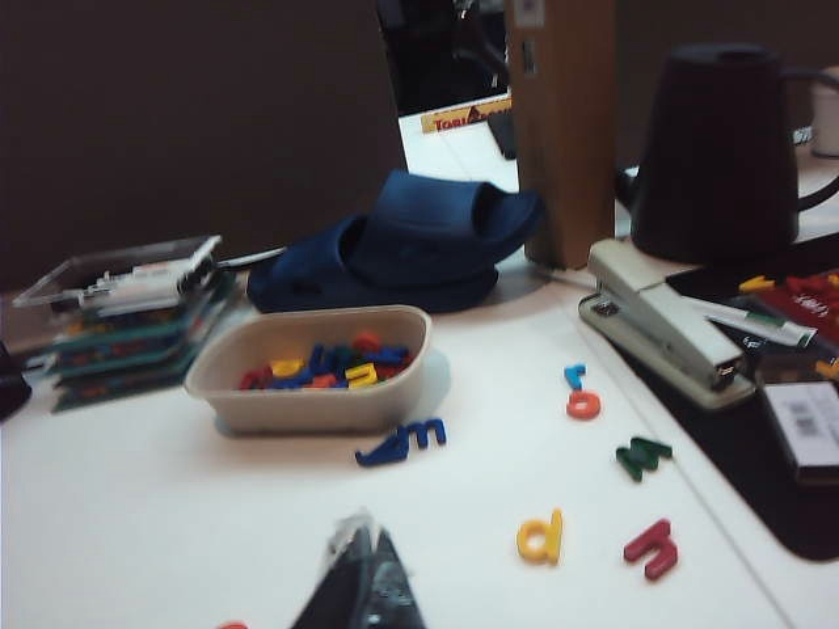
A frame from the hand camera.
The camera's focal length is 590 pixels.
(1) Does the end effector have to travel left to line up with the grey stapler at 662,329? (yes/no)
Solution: no
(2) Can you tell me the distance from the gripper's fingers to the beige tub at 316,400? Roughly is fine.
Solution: 32 cm
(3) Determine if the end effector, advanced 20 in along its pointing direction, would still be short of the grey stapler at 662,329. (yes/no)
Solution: no
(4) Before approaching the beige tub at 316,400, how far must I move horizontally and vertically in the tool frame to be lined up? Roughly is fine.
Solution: 7 cm left, 18 cm down
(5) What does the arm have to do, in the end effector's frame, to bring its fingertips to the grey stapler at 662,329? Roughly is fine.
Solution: 17 cm right, 15 cm down, 29 cm forward
